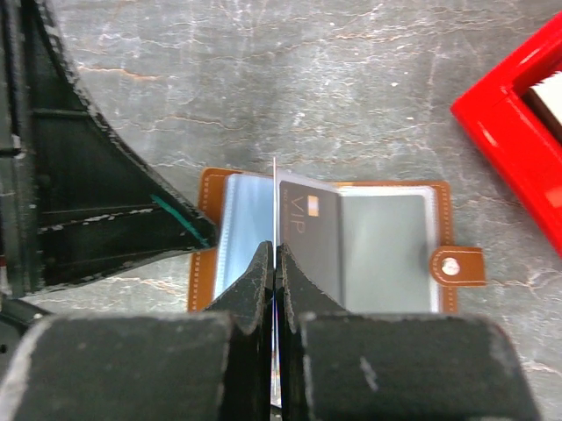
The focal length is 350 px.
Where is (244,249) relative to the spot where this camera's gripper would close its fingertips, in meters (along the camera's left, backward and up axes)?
(0.016, -0.026, -0.002)

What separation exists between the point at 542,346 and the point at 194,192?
0.752 feet

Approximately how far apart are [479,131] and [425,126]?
0.133ft

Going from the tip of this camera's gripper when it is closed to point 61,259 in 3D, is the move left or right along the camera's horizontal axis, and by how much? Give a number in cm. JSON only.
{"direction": "left", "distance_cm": 8.0}

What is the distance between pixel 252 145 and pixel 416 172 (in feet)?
0.357

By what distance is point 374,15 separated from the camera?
9.36 inches

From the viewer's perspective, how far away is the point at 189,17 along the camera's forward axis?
0.259 m

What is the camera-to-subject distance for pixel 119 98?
0.256 m

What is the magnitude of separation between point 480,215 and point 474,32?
0.123 meters

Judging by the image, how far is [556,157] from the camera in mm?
165

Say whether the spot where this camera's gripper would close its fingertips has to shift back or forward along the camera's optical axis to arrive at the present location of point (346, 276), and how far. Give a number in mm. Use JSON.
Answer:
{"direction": "forward", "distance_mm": 62}

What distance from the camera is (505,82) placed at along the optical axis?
170 millimetres

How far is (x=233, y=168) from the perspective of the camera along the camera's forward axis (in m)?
0.234

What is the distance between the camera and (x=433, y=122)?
220mm

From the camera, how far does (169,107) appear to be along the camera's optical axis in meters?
0.249

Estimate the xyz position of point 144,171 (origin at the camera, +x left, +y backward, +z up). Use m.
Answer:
(0.056, -0.141, 0.017)

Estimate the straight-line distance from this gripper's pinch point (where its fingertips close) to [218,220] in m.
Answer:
0.041

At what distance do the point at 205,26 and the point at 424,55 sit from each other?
0.521 ft

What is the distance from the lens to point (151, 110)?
25.0 cm

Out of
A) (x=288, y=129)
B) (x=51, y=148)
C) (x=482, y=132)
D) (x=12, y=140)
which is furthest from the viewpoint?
(x=288, y=129)

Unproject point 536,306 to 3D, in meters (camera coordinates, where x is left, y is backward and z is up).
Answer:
(-0.148, -0.196, -0.055)

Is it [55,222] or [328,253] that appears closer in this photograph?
[55,222]

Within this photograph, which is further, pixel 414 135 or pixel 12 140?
pixel 414 135

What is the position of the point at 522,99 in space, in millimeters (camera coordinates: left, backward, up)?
(-123, -172, 57)

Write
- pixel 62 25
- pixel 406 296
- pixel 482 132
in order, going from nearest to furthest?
pixel 482 132 → pixel 406 296 → pixel 62 25

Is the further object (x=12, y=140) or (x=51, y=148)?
(x=51, y=148)

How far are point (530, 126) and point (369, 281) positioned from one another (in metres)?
0.118
